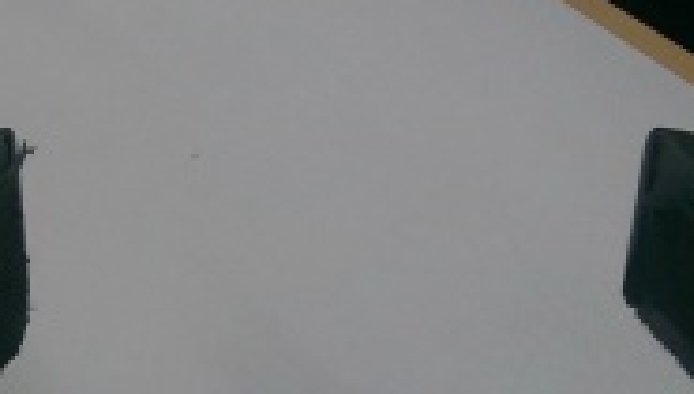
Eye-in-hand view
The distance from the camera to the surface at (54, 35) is 11.1 inches.
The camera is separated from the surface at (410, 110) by 13.1 inches.
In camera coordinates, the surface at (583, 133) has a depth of 14.5 inches.
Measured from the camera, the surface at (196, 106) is 11.1 inches away.
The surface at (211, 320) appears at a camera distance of 8.7 inches.
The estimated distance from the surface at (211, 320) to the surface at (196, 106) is 3.6 inches.
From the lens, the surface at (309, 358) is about 8.8 inches away.
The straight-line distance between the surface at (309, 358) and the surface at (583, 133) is 7.7 inches.
